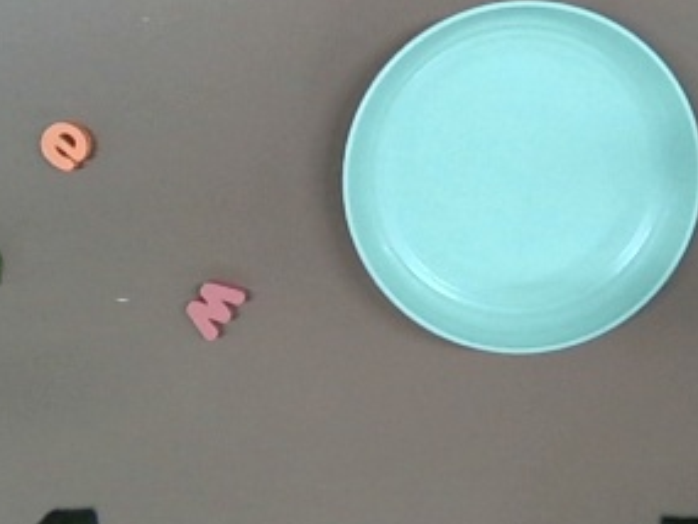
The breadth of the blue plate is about 19.7 cm.
